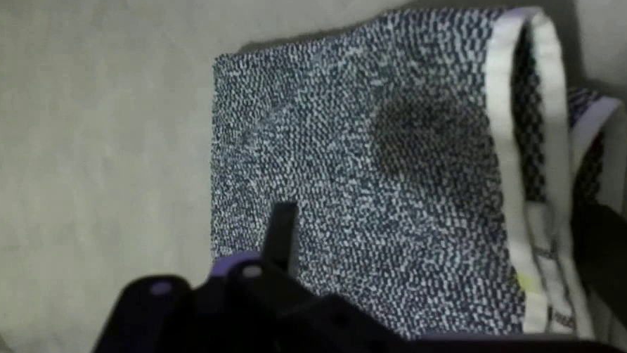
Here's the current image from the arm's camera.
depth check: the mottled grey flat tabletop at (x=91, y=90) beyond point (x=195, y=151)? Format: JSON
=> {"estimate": true}
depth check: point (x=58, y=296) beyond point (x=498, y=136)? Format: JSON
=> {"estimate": true}
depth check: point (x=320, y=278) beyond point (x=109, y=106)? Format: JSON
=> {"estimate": false}
